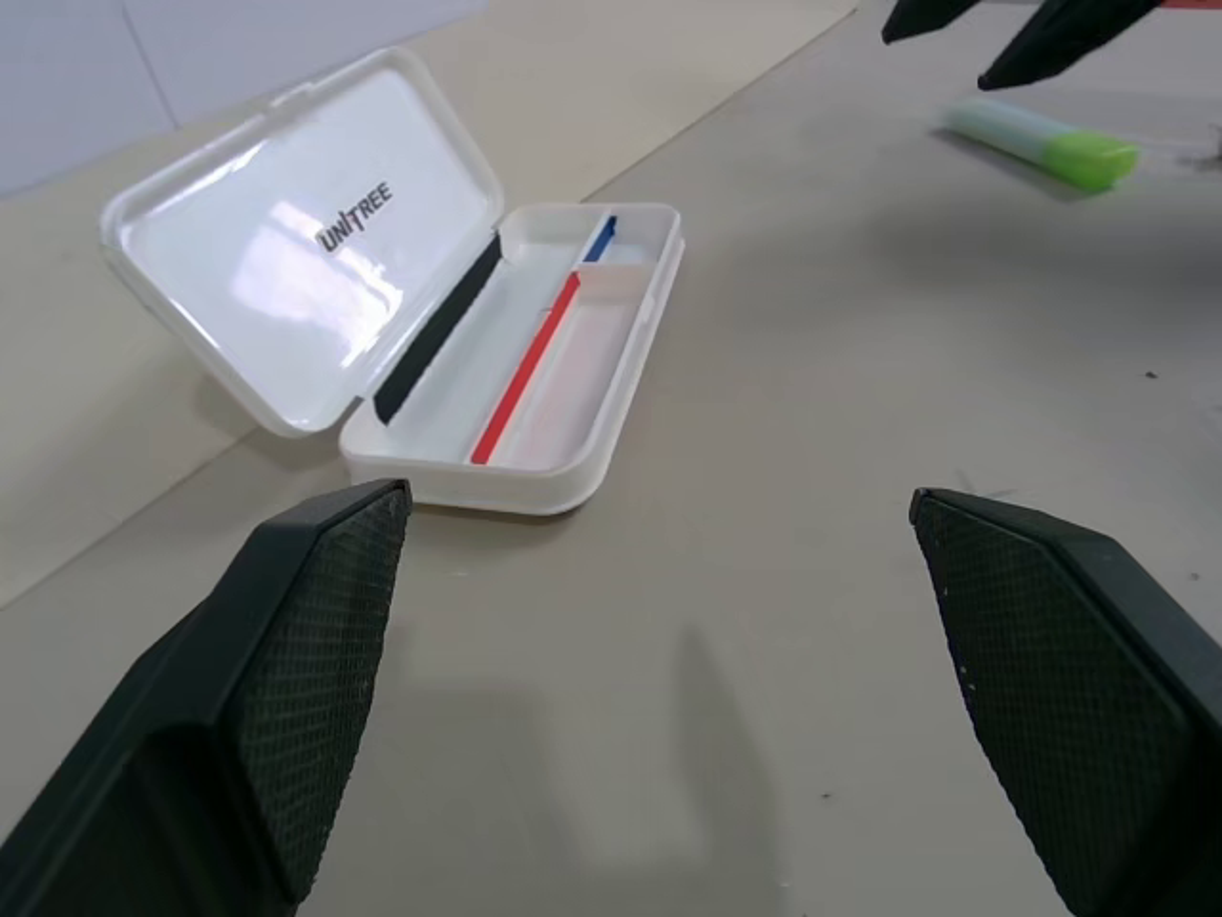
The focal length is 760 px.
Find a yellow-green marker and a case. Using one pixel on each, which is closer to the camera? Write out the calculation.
Yellow-green marker: pixel (1047, 144), depth ≈ 39.2 cm
Case: pixel (289, 249), depth ≈ 26.1 cm
Depths: 26.1 < 39.2
Closer to the camera: case
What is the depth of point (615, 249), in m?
0.370
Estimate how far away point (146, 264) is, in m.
0.214
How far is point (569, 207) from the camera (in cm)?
37.4
